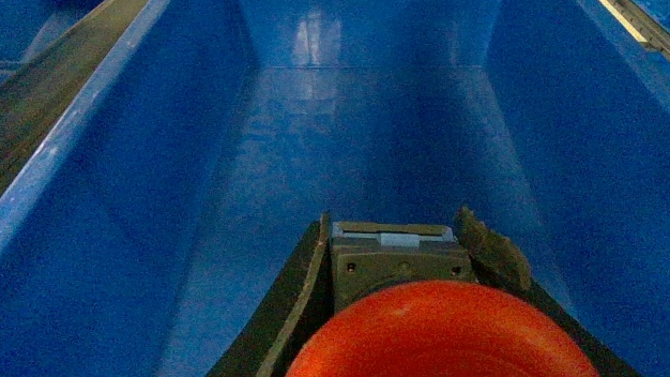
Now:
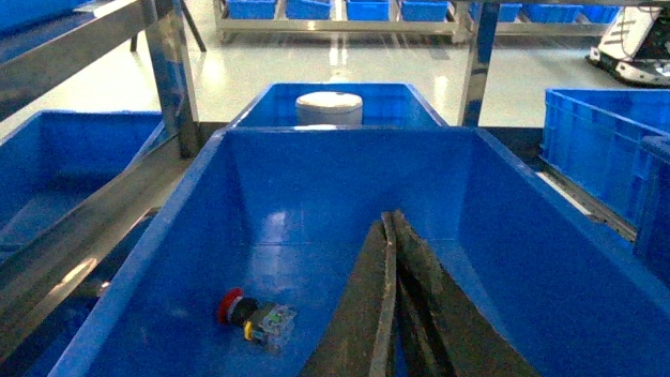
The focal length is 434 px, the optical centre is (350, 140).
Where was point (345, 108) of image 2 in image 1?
out of view
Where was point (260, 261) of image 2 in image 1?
[269, 86]
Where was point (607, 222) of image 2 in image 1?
[664, 51]
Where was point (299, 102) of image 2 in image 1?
out of view
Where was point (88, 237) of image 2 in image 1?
[93, 57]
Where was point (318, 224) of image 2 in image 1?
[330, 46]
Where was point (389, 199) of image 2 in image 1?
[411, 19]
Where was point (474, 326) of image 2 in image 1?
on the gripper
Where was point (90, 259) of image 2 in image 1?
hidden
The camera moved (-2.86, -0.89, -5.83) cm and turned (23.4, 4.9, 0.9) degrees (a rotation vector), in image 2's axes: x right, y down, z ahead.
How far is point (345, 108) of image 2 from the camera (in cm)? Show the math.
In image 1: out of view, so can't triangulate
Depth ≈ 90.7 cm
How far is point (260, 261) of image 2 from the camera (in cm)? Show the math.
In image 1: (269, 86)
Lens distortion: small
Corrected for the turn = (269, 86) rotated by (-23.4, -4.9, -0.9) degrees = (226, 270)
Parallax in x = 226 − 260 = -34 px
Pixels from centre = 226 − 350 = -124 px
Depth = (focal length × move right − pixels from centre × move ahead) / parallax = (434 × (-2.86) − (-124) × (-5.83)) / (-34) = (-1241.24 − 722.92) / (-34) = -1964.16 / (-34) = 57.8 cm
